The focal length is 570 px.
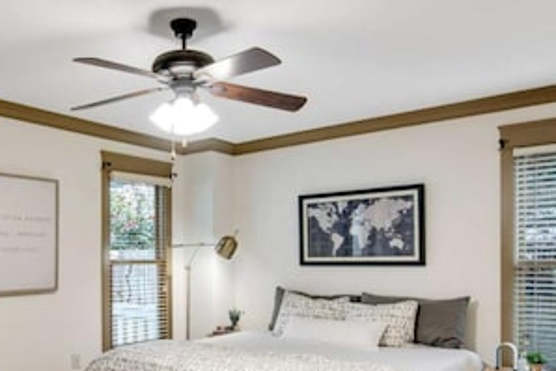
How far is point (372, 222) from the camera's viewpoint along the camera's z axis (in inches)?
199

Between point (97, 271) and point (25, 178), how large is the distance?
1.05 metres

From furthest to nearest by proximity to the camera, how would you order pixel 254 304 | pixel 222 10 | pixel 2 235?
pixel 254 304
pixel 2 235
pixel 222 10

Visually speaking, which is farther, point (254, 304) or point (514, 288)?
point (254, 304)

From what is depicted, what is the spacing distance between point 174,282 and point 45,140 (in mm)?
1870

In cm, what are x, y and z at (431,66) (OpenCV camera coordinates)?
(91, -71, 387)

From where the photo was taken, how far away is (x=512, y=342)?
4.38 metres

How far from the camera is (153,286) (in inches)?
210

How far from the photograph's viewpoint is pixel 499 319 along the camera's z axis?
14.6ft

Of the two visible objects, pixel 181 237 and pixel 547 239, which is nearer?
pixel 547 239

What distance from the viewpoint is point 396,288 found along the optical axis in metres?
4.92

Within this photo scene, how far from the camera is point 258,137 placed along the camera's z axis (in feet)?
18.7

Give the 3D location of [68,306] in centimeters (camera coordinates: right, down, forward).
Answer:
(-175, 101, 450)

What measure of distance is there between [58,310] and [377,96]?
2.99 meters

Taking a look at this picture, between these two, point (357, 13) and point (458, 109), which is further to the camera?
point (458, 109)

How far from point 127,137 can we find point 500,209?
3.11 meters

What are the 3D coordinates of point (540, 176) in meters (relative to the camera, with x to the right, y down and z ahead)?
(1.80, -0.03, 4.46)

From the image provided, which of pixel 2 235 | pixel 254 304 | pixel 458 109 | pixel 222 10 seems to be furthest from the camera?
pixel 254 304

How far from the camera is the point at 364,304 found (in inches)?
187

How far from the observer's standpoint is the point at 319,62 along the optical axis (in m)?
3.68

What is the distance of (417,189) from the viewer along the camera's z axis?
489 centimetres

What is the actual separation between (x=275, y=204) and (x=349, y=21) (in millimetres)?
2781

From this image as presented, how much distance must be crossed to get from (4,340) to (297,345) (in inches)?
87.7
